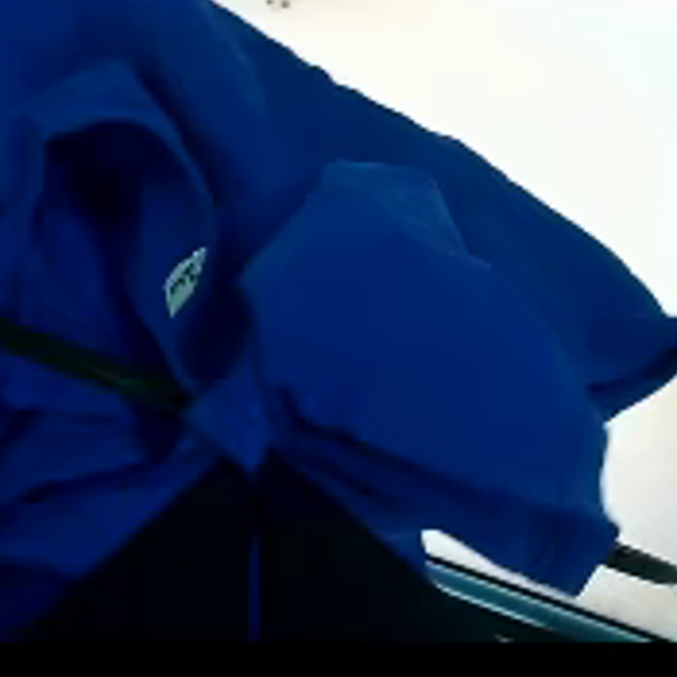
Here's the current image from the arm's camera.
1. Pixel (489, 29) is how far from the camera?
43.6 centimetres.
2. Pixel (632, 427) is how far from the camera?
44.5 centimetres.
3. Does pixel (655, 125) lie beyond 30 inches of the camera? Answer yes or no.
No.
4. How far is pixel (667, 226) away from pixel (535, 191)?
6.2 centimetres.
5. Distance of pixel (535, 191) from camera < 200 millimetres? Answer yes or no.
No.
